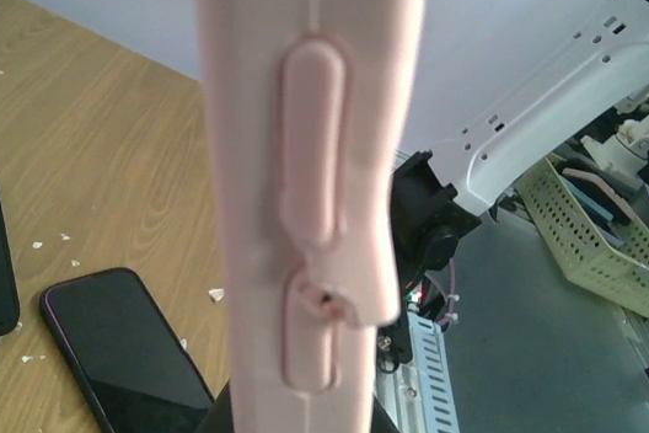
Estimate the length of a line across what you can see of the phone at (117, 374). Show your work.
Physical size ≈ 7.4 cm
Edges: (82, 392), (179, 343)
Size in the image = sqrt((179 - 82)^2 + (392 - 343)^2) = 109 px
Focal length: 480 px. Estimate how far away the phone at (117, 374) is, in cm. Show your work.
Distance = focal length * physical size / size in the image = 480 * 7.4 / 109 = 32.6 cm
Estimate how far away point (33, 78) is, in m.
0.501
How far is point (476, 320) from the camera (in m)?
0.578
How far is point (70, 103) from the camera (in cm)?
50.0
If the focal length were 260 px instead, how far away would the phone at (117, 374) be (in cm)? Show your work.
Distance = focal length * physical size / size in the image = 260 * 7.4 / 109 = 17.7 cm
